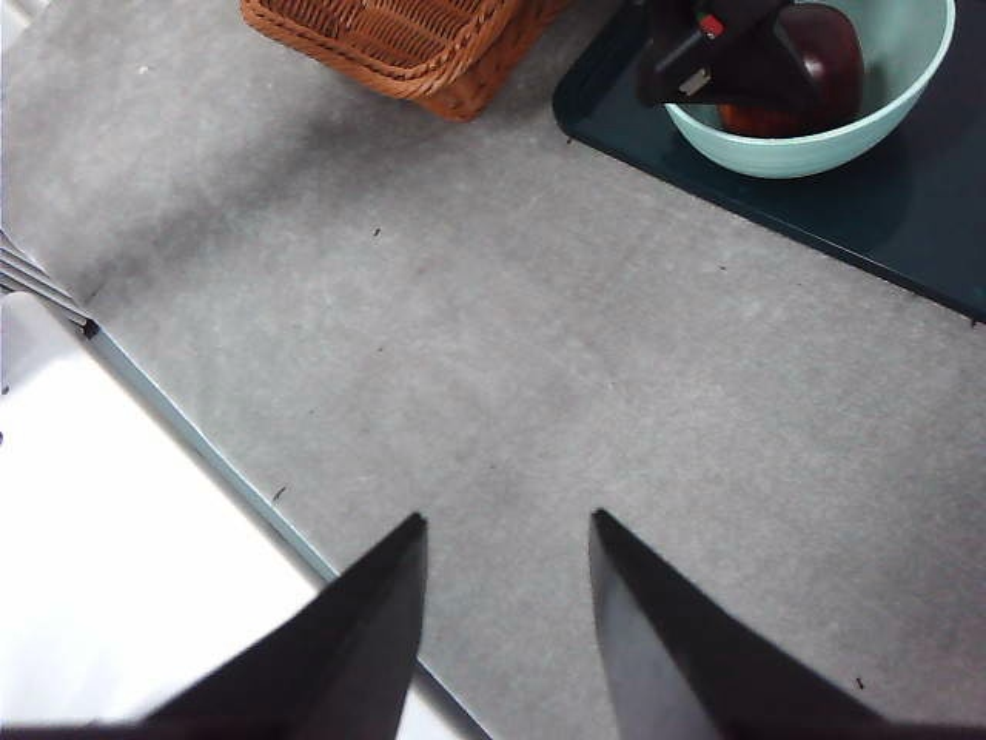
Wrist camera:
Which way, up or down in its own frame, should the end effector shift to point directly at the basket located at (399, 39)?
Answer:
It's up in the gripper's frame.
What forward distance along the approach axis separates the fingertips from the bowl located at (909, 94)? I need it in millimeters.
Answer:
178 mm more.
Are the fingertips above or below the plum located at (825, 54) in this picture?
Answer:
The fingertips appear below the plum located at (825, 54) in the picture.
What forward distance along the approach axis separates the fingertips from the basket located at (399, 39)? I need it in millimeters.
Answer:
395 mm more.
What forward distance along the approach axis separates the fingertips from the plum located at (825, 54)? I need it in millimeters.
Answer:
207 mm more.
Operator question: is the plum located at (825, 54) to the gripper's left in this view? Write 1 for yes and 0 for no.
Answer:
0
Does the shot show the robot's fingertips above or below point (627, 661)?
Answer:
In the shot, the robot's fingertips are above point (627, 661).
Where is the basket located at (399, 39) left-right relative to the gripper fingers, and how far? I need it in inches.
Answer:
2.7 in left, roughly.
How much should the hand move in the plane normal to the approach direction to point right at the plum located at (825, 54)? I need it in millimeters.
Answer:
Move the gripper 130 mm right and 88 mm up.
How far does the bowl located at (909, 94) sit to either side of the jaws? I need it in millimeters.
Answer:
That's 152 mm right.
